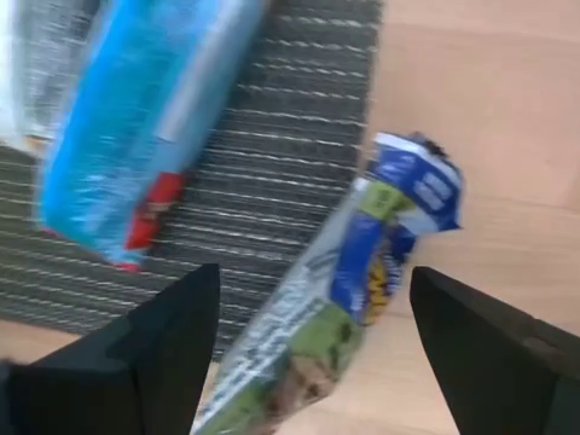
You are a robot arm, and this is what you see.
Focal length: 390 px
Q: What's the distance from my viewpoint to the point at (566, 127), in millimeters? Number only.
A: 124
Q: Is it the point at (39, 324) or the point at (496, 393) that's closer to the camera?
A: point at (496, 393)
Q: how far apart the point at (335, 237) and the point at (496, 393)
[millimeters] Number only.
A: 64
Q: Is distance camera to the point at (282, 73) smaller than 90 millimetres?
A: no
